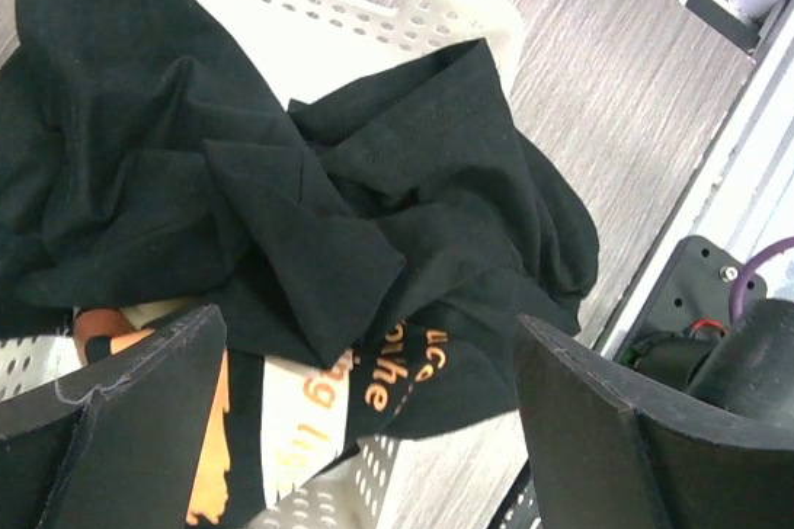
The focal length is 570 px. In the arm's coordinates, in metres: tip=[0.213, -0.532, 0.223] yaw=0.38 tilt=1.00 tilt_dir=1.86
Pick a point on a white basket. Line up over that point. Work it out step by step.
White basket: at (313, 37)
Where the gripper would land: (338, 321)
Gap right in the picture ≈ -0.008 m
Gap up in the picture ≈ 0.176 m
Picture right, in the arm's axes = (cos(yaw), sin(yaw)) = (cos(0.38), sin(0.38)) = (0.929, 0.371)
Picture up, in the arm's axes = (-sin(yaw), cos(yaw)) = (-0.371, 0.929)
Move = gap right × picture right + gap up × picture up = -0.008 × (0.929, 0.371) + 0.176 × (-0.371, 0.929) = (-0.073, 0.161) m
Goal = tip + move = (0.213, -0.532) + (-0.073, 0.161) = (0.140, -0.371) m
Length of the move = √((-0.073)² + 0.161²) = 0.177 m
Lined up already (within 0.02 m)? 0.177 ≥ 0.02, so no
